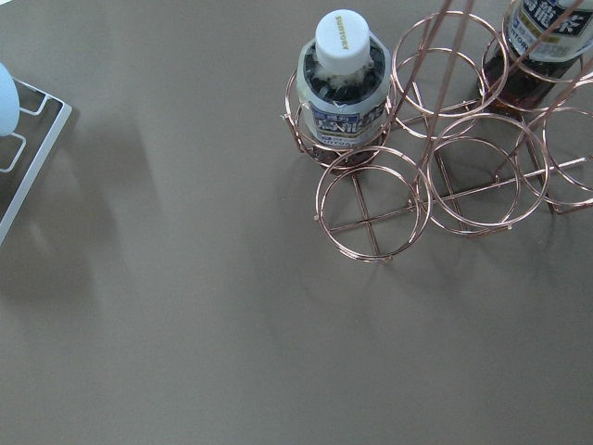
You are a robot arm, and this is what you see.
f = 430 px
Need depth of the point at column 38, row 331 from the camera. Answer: Approx. 47.2 centimeters.
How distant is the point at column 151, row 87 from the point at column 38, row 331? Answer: Approx. 29.9 centimeters.
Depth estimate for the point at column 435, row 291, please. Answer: Approx. 42.7 centimeters.
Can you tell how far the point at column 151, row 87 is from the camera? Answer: Approx. 49.5 centimeters.
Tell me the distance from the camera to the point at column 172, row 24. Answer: Approx. 50.2 centimeters.
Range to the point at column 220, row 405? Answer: Approx. 43.8 centimeters.
